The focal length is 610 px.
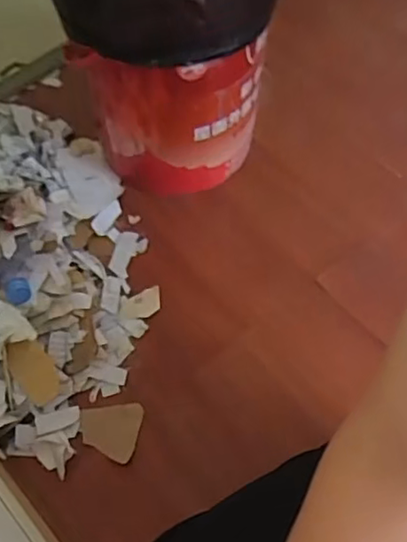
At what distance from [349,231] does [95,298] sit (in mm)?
415

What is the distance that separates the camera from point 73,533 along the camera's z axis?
0.767m

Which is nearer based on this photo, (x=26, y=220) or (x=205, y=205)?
(x=26, y=220)

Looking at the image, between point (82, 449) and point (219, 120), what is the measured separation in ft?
1.693

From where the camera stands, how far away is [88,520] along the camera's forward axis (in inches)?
30.57

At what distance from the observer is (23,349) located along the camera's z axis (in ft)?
2.744

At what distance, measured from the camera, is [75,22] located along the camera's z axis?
0.754 meters

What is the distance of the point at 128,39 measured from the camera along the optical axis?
77.0 cm

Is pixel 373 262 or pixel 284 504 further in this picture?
pixel 373 262

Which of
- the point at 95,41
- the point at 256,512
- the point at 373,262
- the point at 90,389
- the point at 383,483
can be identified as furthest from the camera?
the point at 373,262

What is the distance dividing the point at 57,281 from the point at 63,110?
18.30 inches

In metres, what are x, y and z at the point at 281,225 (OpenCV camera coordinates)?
(0.125, -0.069, 1.006)

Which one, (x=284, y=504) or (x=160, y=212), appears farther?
(x=160, y=212)

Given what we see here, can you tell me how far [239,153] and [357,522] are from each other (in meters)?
0.720

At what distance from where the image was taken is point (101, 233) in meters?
0.998

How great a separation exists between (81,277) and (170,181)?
0.704ft

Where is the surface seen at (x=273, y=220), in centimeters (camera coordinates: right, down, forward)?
(11.2, -7.8, 100.8)

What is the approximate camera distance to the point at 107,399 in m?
0.855

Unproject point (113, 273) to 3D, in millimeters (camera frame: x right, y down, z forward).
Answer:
(-141, 6, 961)

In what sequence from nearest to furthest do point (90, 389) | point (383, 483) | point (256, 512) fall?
point (383, 483) < point (256, 512) < point (90, 389)

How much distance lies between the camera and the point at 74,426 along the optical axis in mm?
829

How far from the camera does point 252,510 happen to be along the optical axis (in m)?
0.560

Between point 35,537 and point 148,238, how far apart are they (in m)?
0.489
